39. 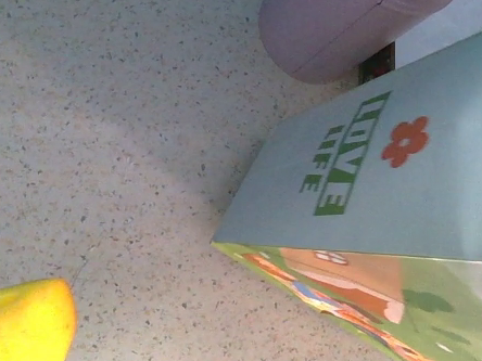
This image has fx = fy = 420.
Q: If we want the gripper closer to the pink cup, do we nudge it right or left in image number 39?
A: right
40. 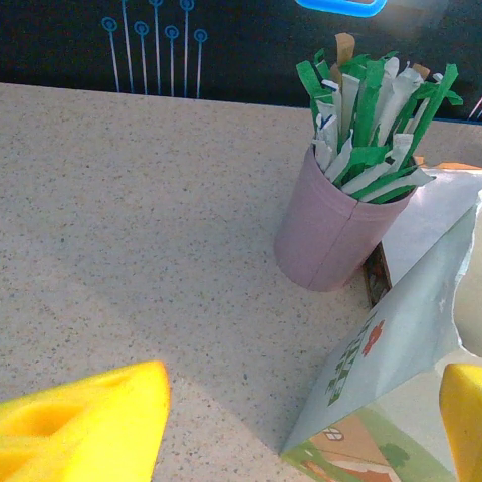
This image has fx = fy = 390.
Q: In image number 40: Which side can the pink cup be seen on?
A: right
